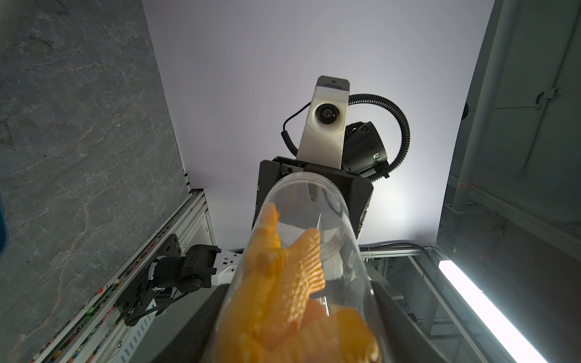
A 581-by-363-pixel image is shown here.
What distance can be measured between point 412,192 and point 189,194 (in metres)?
0.786

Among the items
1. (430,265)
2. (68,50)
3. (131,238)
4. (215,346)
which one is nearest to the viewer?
(215,346)

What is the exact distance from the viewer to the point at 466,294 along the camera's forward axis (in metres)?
0.615

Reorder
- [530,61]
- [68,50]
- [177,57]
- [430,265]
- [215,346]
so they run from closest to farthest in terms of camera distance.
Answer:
[215,346] < [68,50] < [177,57] < [430,265] < [530,61]

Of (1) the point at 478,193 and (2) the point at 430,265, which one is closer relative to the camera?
(2) the point at 430,265

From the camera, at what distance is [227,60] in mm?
574

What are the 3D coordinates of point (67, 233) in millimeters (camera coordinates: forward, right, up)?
(294, -326, -74)

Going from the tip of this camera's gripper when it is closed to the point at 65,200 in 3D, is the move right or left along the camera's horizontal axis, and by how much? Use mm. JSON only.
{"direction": "left", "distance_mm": 328}

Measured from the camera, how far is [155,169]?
490mm

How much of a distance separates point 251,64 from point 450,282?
896mm

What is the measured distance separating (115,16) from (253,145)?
1.315 feet

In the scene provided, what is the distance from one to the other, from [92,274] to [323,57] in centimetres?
67.3

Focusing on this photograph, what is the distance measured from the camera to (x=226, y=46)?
1.840 feet

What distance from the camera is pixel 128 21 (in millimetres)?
425

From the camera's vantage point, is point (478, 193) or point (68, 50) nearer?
point (68, 50)

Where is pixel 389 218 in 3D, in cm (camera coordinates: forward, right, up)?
(78.8, 37.5, -14.4)

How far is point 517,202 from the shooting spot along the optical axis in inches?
72.68

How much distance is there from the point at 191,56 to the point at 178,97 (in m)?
0.116

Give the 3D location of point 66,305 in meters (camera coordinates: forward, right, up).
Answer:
(0.290, -0.322, -0.169)

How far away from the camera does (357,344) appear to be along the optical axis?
0.197 ft

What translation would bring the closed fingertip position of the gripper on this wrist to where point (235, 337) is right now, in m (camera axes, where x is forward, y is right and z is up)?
(-0.037, -0.016, 0.008)

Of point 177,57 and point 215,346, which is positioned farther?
point 177,57

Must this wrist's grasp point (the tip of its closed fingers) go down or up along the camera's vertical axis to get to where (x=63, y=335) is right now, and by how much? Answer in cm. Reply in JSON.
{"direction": "down", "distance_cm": 16.3}

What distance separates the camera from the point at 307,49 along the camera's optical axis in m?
0.574

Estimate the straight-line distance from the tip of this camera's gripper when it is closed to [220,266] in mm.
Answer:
397

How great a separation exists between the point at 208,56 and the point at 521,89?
2.762 m

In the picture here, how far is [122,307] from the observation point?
1.224 feet
